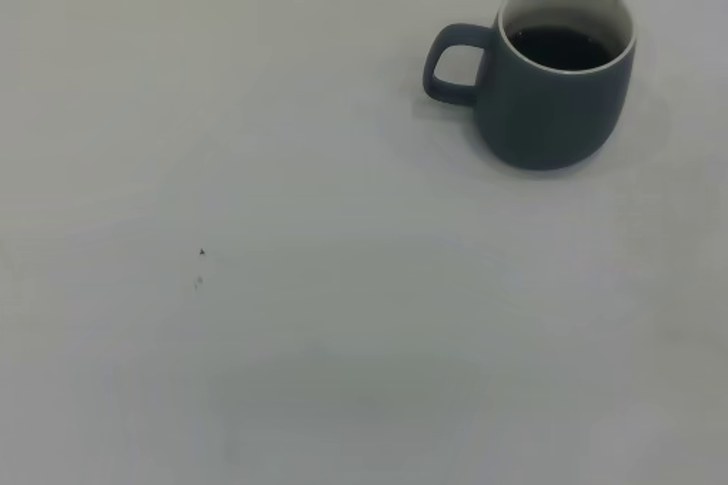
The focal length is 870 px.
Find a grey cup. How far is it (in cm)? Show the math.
Position in the image: (553, 87)
Edge pixels: (423, 85), (628, 85)
Apparent span = 628 − 423 = 205 px
Real span ≈ 13.5 cm
Distance = focal length × real span ÷ apparent span = 870 × 13.5 ÷ 205 = 57.3 cm
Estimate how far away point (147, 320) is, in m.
0.535
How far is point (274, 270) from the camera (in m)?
0.549
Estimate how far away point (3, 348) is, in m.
0.528
